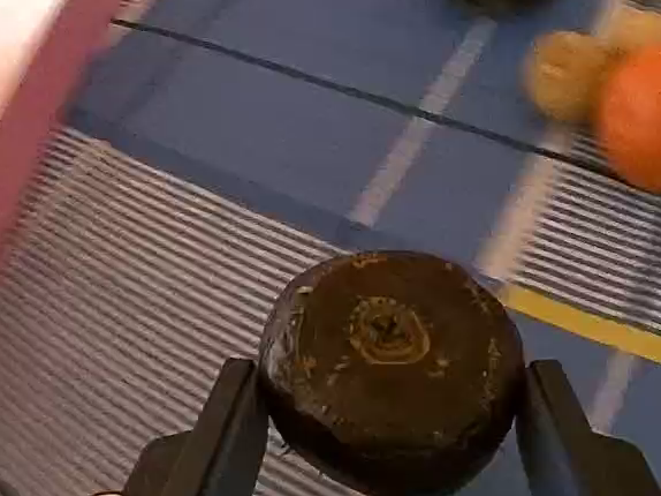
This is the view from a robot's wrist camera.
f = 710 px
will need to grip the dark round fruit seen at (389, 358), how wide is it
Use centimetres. Roughly 4.2 cm
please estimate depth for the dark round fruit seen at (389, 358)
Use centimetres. Roughly 10.7 cm
